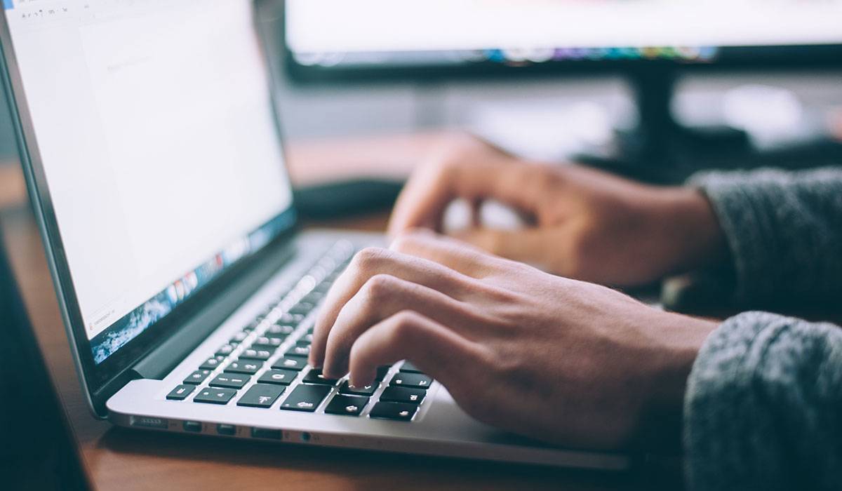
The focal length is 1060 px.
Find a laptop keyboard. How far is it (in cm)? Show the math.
Position in the image: (288, 370)
Endpoints: (199, 365), (432, 380)
Span in the image = sqrt((432 - 199)^2 + (380 - 365)^2) = 233 px
Real span ≈ 11.4 cm
Distance from the camera = focal length * real span / span in the image = 1060 * 11.4 / 233 = 51.9 cm
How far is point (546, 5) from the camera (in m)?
0.841
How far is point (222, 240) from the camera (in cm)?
63.1
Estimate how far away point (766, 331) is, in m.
0.471
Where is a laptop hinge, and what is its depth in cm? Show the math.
Position in the image: (211, 317)
Endpoints: (140, 377), (294, 243)
Span in the image = sqrt((294 - 140)^2 + (377 - 243)^2) = 204 px
Real span ≈ 11.3 cm
Distance from the camera = focal length * real span / span in the image = 1060 * 11.3 / 204 = 58.7 cm
